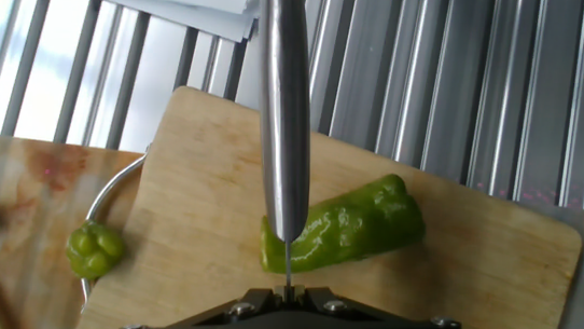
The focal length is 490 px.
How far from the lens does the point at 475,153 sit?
392 millimetres

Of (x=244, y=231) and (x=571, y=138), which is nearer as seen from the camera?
(x=244, y=231)

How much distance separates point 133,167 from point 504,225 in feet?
0.936

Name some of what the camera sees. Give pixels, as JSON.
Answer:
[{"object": "knife", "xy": [286, 99]}]

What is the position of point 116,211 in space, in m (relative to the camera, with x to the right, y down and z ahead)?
(-0.133, 0.036, 0.372)

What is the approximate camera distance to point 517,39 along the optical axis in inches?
15.93

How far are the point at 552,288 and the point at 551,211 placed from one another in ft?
0.201

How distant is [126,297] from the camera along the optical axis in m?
0.352

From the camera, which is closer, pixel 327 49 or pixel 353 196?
pixel 353 196

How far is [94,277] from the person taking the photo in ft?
1.126

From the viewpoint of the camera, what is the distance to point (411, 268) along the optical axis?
14.27 inches

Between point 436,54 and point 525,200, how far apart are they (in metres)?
0.137

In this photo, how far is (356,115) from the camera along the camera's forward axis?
1.285 feet

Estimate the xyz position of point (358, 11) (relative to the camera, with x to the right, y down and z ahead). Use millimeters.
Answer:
(55, -126, 401)

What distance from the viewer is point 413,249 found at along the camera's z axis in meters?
0.364

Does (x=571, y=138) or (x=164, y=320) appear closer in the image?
(x=164, y=320)

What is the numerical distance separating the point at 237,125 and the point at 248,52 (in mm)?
67

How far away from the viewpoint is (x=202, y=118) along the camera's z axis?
367 mm
